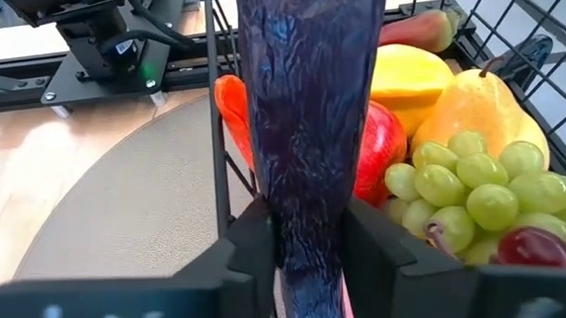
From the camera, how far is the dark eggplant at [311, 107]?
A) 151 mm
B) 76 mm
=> B
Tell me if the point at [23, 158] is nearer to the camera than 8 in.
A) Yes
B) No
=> B
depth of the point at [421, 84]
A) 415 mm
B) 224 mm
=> B
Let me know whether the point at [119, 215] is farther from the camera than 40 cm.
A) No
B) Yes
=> A
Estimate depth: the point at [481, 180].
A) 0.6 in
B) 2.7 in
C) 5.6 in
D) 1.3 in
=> C
